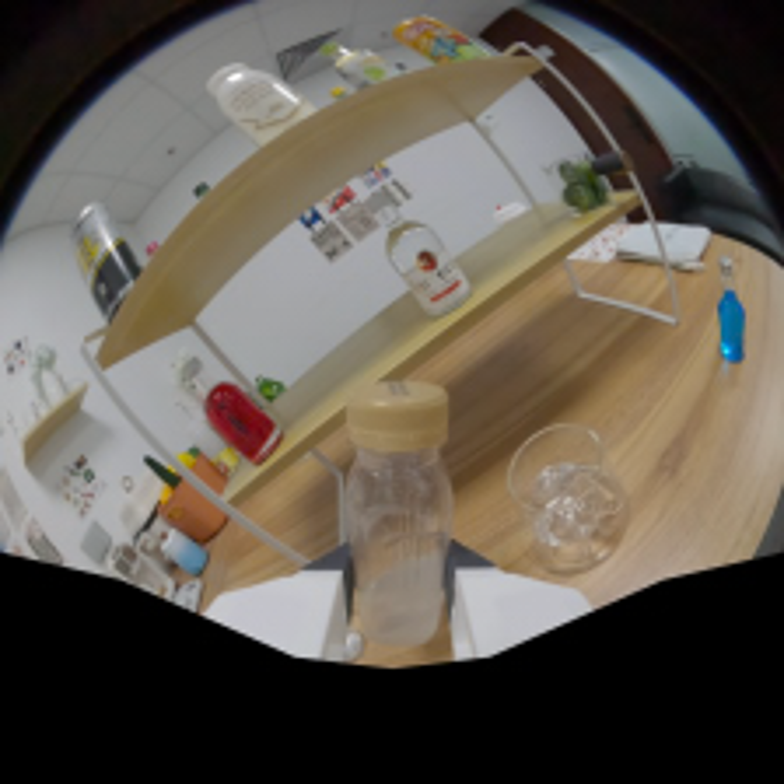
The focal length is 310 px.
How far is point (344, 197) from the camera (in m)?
1.671
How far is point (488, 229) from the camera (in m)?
1.861
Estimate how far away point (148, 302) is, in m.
0.169
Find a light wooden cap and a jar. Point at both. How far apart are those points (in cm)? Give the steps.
Light wooden cap: pixel (386, 414), depth ≈ 8.5 cm
Jar: pixel (397, 488), depth ≈ 9.0 cm
Difference in the image plane ≈ 2.3 cm
Depth difference = 9.0 − 8.5 = 0.5 cm
Distance = √(difference in the image plane² + depth difference²) = √(2.3² + 0.5²) = 2.4 cm
